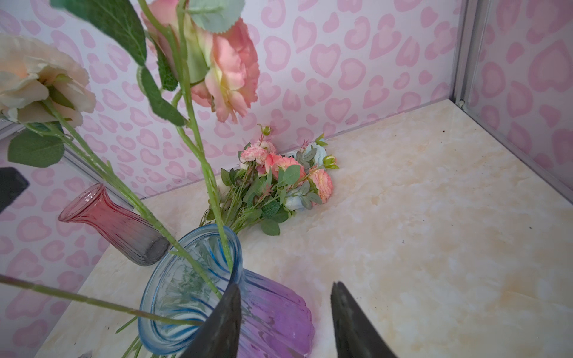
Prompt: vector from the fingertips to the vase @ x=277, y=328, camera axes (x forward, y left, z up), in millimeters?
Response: (131, 7, -106)

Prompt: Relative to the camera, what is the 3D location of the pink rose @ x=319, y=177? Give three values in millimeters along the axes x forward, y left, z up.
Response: (416, -72, 6)

